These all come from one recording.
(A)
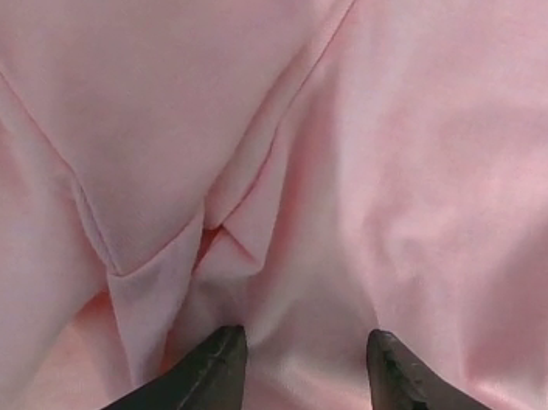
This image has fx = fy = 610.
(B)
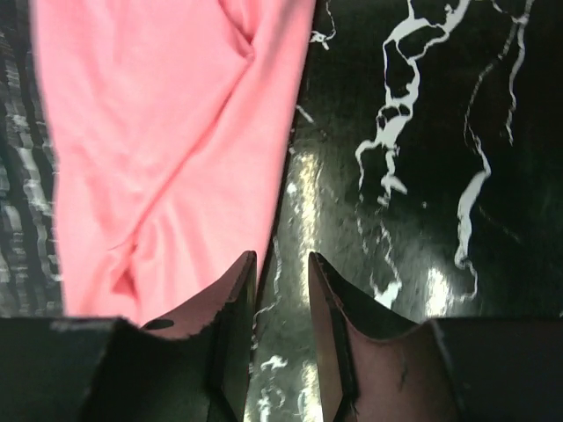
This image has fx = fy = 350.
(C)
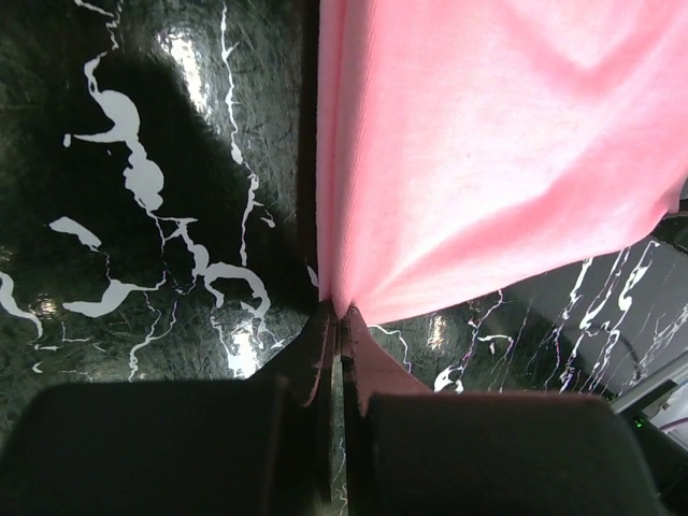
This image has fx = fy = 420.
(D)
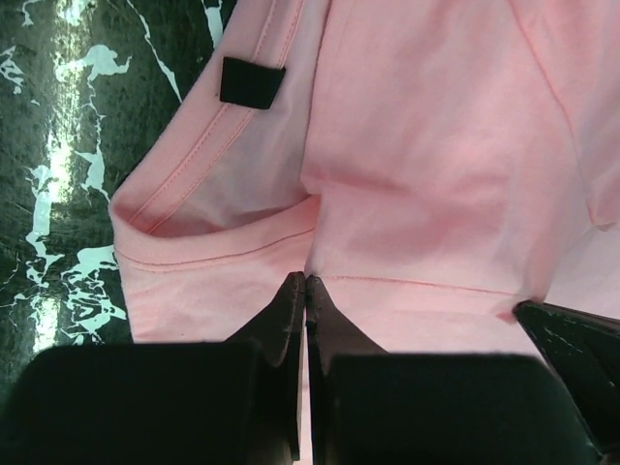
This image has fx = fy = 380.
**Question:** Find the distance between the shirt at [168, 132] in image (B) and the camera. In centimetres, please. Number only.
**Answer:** 22.2

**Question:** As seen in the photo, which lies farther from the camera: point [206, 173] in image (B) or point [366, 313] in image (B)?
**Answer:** point [206, 173] in image (B)

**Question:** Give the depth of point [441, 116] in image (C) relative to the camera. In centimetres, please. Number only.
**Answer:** 11.1

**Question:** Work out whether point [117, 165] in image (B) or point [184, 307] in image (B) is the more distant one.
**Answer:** point [117, 165] in image (B)

